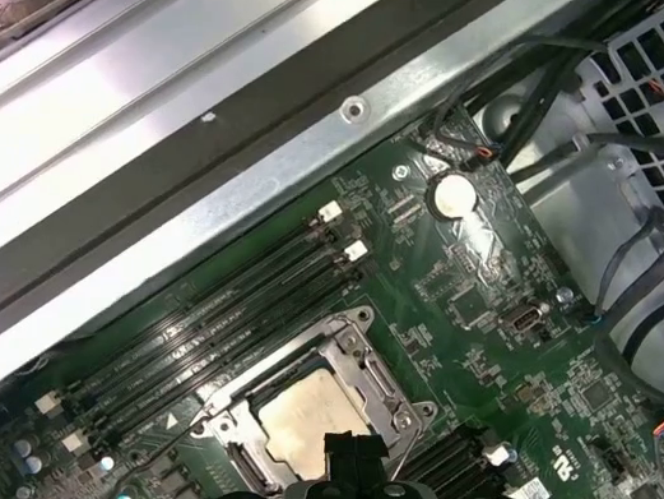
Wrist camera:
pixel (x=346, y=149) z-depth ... 92 mm
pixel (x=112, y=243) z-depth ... 88 mm
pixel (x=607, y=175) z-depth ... 268 mm
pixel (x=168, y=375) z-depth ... 233 mm
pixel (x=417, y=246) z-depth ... 245 mm
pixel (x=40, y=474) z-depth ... 230 mm
